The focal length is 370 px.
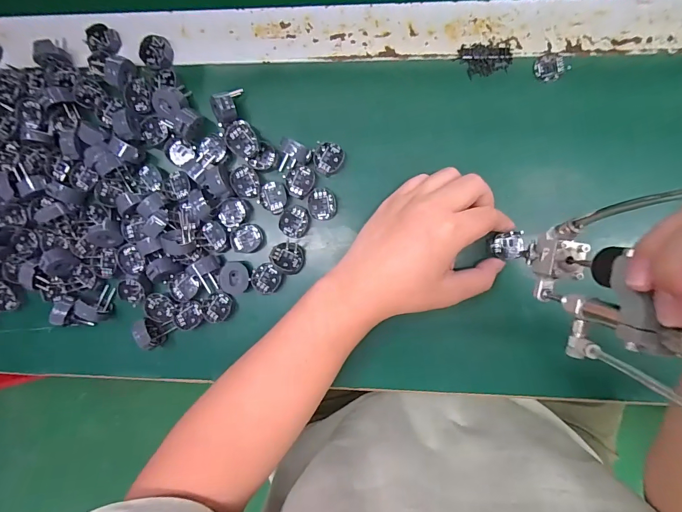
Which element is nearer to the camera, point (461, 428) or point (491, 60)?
point (491, 60)

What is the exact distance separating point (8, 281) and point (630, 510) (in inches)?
21.99

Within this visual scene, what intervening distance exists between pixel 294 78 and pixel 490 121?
0.179 metres

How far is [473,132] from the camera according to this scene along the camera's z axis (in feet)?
1.093

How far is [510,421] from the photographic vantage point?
1.271 ft

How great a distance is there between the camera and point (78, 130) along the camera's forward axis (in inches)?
13.25

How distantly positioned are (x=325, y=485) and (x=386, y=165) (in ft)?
0.898

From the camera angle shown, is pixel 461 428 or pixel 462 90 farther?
pixel 461 428

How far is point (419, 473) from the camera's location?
0.305m

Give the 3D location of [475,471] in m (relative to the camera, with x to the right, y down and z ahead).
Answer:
(0.114, 0.183, 0.316)

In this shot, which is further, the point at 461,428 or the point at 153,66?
the point at 461,428

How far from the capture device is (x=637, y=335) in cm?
17.0

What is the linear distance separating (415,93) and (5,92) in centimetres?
37.8

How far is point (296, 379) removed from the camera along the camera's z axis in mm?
290

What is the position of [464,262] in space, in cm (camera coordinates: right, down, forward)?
(10.7, 0.5, 32.2)

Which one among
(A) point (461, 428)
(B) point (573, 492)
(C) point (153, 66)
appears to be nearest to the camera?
(B) point (573, 492)

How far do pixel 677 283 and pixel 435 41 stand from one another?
275 mm

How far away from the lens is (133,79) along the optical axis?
33.5cm

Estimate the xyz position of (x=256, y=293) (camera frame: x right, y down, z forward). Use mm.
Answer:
(-77, 35, 341)

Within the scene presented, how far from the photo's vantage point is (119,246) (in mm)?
346

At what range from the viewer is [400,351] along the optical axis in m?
0.345

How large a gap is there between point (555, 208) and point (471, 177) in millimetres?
99

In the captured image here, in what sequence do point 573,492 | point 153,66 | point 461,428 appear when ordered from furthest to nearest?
point 461,428 > point 153,66 > point 573,492
